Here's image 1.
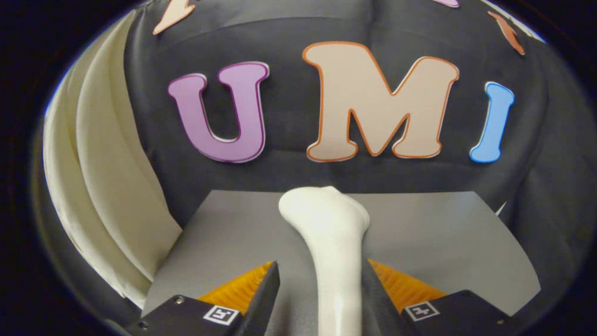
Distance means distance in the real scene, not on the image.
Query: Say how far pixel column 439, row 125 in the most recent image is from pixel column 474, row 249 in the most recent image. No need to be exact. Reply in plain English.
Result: It comes to 321 mm.
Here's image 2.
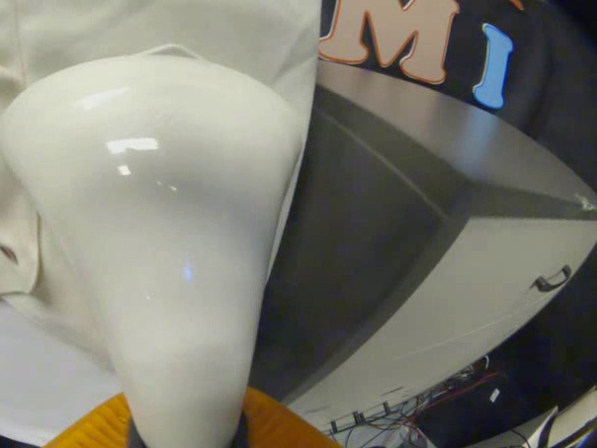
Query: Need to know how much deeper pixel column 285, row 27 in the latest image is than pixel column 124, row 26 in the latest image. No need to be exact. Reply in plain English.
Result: 28 mm.
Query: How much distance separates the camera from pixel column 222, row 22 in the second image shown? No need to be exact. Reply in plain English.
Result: About 90 mm from the camera.
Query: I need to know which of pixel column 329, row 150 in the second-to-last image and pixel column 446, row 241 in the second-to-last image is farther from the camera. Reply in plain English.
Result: Pixel column 329, row 150 in the second-to-last image sits farther back.
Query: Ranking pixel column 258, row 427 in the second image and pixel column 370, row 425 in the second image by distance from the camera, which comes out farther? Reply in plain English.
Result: Pixel column 370, row 425 in the second image, I'd say.
